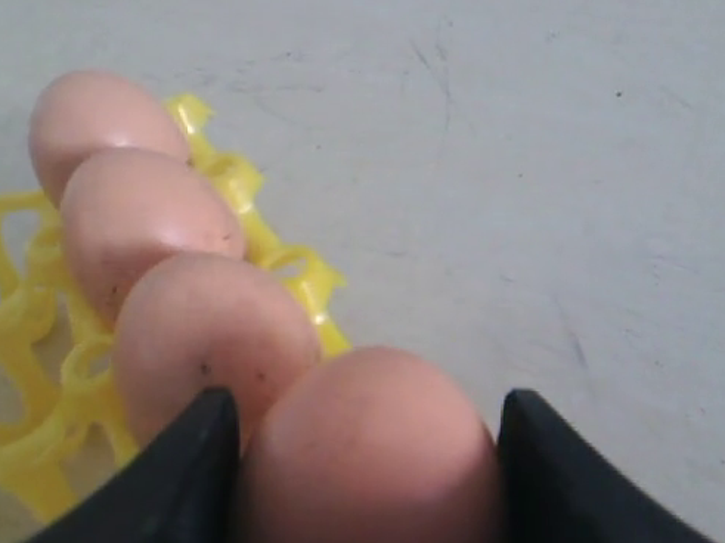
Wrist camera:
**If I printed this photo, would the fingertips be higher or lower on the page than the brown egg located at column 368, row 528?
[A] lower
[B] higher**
B

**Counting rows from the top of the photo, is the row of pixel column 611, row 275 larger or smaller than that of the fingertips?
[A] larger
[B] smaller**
B

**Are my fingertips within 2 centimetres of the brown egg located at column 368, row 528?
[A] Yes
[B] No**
B

